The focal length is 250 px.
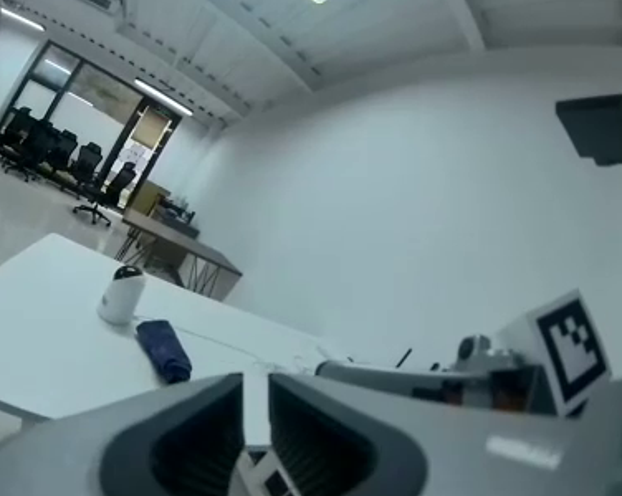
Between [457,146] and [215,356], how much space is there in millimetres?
1420

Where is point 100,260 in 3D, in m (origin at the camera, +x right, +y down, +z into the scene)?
(-0.592, 0.034, 0.546)

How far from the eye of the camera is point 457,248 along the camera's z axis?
3.355 ft

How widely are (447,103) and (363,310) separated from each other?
1.286 meters

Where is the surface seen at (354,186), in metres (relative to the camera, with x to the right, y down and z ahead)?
(0.277, -0.382, 1.564)

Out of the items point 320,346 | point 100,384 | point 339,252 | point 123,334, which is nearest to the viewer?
point 100,384

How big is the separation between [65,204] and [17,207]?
1157 mm

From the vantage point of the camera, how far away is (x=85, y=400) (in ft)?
0.625

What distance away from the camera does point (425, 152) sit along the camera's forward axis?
1.324m

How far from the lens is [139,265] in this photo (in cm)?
255.1

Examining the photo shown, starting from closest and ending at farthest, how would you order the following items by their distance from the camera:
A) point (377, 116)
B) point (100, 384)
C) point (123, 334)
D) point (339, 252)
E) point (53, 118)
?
1. point (100, 384)
2. point (123, 334)
3. point (339, 252)
4. point (377, 116)
5. point (53, 118)

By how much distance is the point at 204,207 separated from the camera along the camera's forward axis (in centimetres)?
320.5

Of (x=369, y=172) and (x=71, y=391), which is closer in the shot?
(x=71, y=391)

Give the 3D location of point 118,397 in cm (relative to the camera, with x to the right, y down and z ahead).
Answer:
(-24.2, 20.3, 23.3)

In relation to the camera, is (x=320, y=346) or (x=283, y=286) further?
(x=283, y=286)

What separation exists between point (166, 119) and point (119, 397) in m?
4.775

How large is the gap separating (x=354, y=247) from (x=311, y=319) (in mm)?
449

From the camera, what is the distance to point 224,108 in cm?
392.3

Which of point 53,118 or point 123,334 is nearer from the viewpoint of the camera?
point 123,334

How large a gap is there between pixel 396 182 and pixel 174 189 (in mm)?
4170

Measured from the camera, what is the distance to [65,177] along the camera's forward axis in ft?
10.437

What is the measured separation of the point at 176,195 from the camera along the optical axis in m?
4.205

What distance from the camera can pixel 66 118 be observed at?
2678mm
